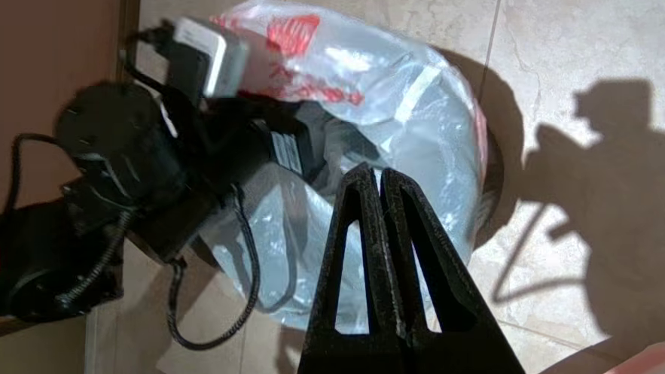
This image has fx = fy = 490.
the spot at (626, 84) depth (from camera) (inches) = 20.8
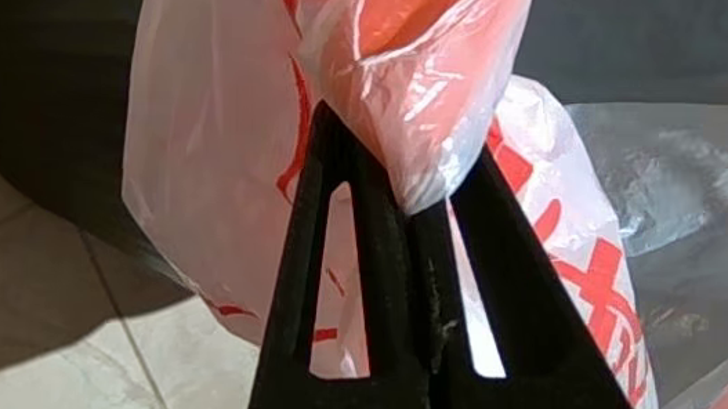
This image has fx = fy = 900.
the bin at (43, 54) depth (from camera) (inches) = 13.0
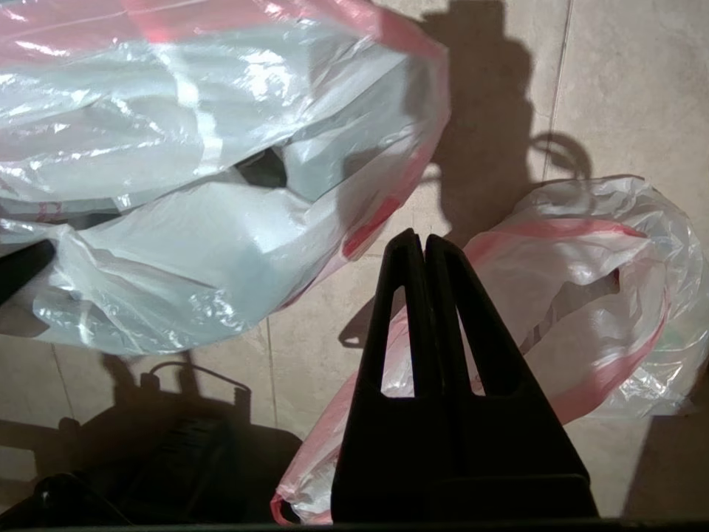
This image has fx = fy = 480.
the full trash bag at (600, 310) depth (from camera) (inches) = 15.1
